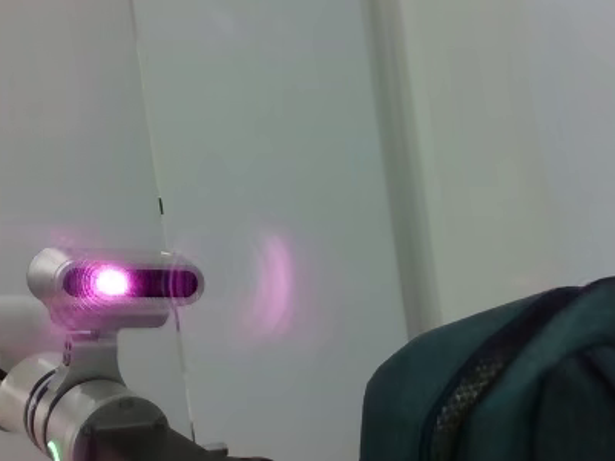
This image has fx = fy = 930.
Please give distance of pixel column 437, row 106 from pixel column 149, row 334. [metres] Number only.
0.60

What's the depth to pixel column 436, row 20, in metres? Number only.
1.32

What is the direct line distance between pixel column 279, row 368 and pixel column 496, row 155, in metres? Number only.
0.54

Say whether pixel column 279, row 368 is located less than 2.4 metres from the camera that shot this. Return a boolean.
true

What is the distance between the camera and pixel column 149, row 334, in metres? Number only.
1.53

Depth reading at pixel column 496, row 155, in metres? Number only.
1.18

